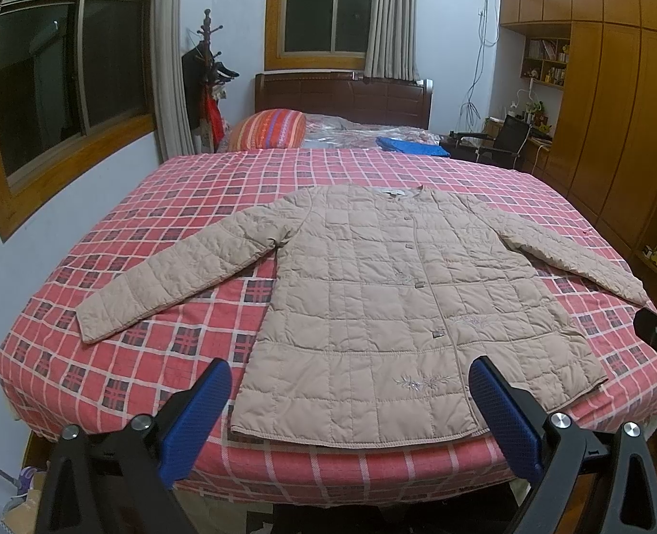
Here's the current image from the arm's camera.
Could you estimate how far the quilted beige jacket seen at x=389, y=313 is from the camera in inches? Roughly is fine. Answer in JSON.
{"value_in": 15}
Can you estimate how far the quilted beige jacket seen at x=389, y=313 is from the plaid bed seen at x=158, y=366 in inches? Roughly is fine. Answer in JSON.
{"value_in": 12}
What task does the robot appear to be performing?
Folding a jacket
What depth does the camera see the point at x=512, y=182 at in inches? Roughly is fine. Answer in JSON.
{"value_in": 33}
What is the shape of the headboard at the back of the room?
The headboard is rectangular.
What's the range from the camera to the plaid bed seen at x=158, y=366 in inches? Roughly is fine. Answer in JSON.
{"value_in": 13}
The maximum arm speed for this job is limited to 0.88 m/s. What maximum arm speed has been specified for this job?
0.88 m/s
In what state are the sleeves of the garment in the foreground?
The sleeves are spread outward to either side.
